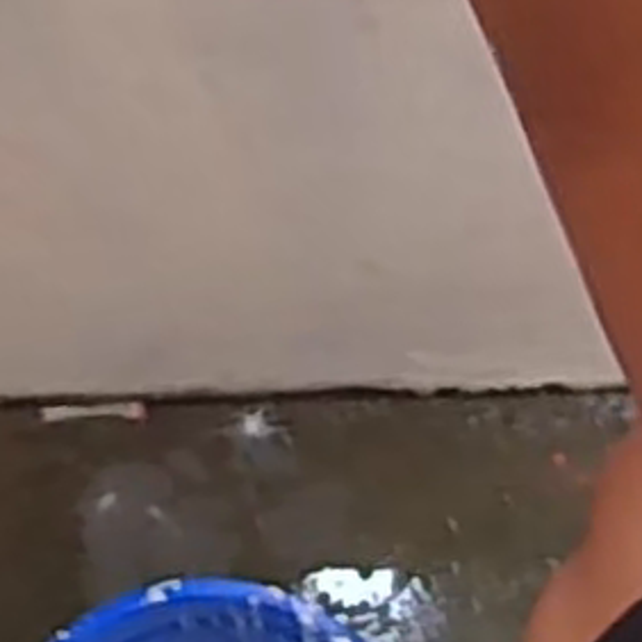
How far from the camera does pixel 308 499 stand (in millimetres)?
1049

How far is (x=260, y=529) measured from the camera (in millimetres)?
1046

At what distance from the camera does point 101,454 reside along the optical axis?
105.3 centimetres

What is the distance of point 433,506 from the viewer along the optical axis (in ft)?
3.390

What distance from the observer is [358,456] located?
1050 mm

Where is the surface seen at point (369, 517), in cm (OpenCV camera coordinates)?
(3.3, 13.5, 104.2)

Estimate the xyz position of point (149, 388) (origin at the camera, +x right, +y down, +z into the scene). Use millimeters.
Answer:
(-118, 47, 1066)

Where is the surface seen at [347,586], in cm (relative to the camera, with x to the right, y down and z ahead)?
(1.7, 17.8, 102.0)

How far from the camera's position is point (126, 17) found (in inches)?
25.92

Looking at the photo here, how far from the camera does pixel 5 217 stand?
32.11 inches

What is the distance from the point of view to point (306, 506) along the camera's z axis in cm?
104.8

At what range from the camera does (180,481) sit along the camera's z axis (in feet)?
3.449
